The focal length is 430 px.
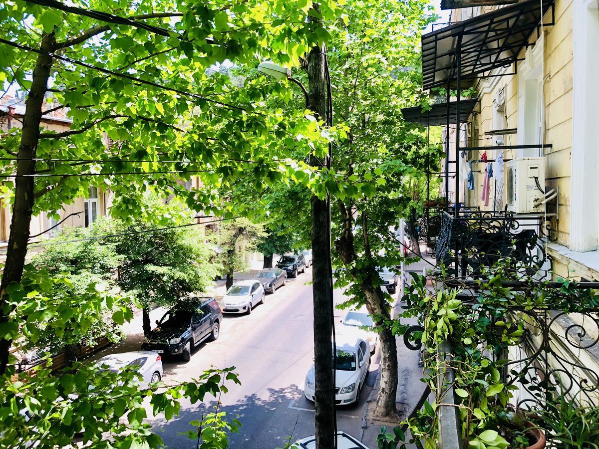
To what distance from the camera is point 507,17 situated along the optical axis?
19.7ft

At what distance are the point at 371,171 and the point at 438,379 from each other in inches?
283

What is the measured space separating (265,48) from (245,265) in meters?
19.2

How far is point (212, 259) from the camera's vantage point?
869 inches

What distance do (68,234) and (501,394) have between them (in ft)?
46.6

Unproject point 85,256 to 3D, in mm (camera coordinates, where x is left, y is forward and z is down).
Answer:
(6815, 13586, 1010)

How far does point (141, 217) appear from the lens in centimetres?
623

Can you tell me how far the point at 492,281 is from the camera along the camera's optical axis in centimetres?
332

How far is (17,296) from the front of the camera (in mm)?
3289

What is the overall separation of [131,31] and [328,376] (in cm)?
426

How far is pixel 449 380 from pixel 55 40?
451cm

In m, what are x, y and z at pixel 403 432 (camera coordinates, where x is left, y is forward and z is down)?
(-0.63, 2.56, 1.25)

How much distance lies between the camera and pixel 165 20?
483 centimetres

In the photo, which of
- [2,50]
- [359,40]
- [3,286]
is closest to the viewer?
[2,50]

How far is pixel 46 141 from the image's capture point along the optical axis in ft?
15.2

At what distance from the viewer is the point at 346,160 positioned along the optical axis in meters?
10.1

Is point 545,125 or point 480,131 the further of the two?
point 480,131

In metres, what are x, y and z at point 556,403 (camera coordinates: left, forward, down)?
(-1.88, 3.11, 1.30)

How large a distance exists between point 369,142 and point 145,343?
35.3ft

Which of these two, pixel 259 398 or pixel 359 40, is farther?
pixel 259 398

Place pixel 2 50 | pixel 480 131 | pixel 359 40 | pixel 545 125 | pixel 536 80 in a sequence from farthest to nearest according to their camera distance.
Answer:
1. pixel 480 131
2. pixel 359 40
3. pixel 536 80
4. pixel 545 125
5. pixel 2 50

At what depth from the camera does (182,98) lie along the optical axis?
447 cm

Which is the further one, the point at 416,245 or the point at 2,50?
the point at 416,245
